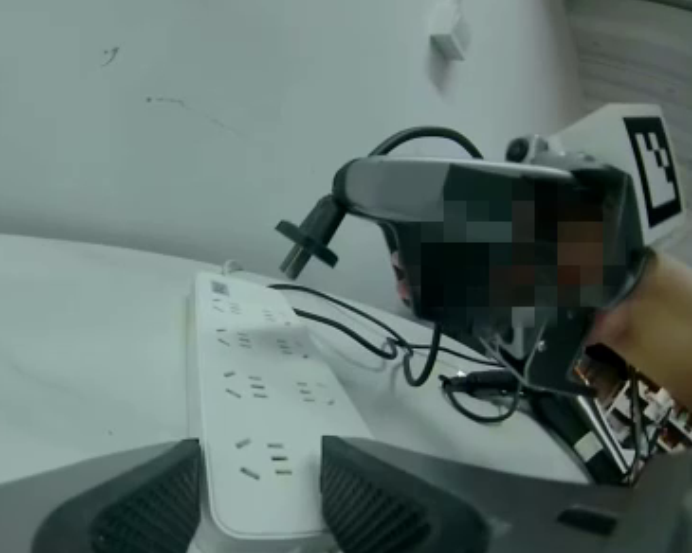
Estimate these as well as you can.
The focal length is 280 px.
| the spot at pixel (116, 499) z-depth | 3.7 centimetres |
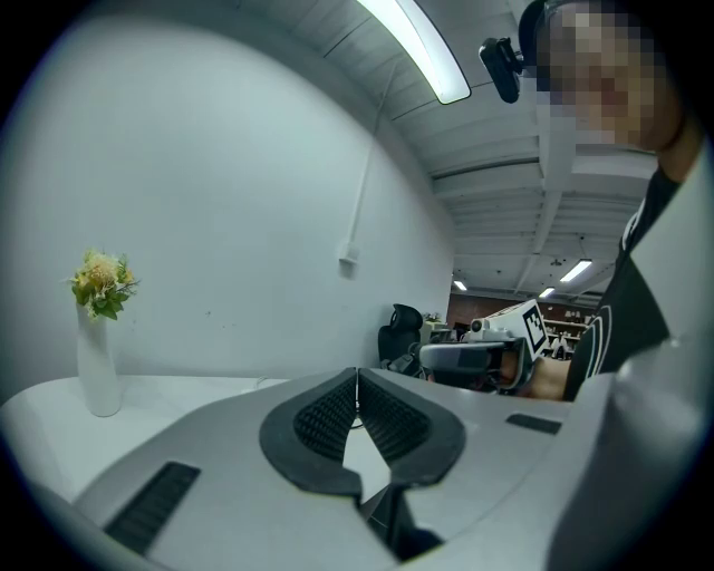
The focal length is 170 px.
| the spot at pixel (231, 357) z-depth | 49.3 centimetres |
